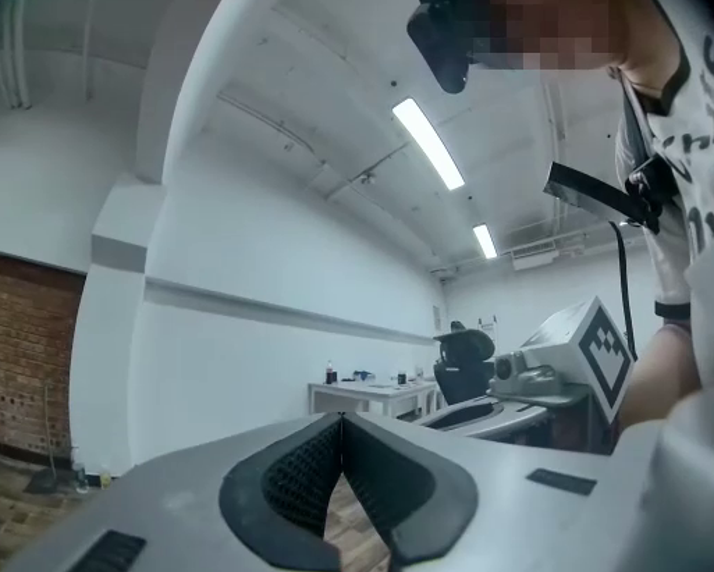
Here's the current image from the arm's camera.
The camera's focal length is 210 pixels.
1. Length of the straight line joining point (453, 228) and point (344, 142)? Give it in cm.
approx. 248 cm
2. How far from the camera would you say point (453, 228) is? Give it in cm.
approx. 372 cm
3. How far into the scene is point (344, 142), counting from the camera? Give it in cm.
approx. 220 cm
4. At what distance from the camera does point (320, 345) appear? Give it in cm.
approx. 226 cm
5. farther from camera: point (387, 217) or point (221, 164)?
point (387, 217)
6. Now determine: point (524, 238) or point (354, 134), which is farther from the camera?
point (524, 238)
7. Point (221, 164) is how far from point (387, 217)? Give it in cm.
approx. 233 cm
